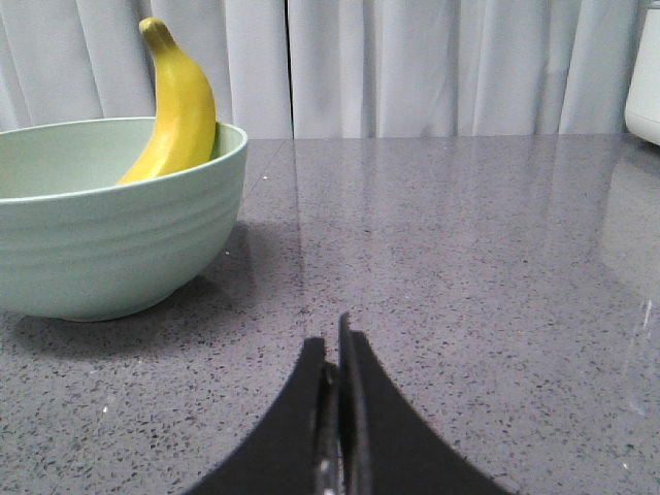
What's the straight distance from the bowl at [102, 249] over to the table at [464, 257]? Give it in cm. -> Best guess: 24.7 cm.
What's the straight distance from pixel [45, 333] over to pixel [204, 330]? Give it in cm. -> Best guess: 9.3 cm.
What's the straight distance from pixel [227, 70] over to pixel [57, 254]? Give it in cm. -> Best guess: 55.9 cm.
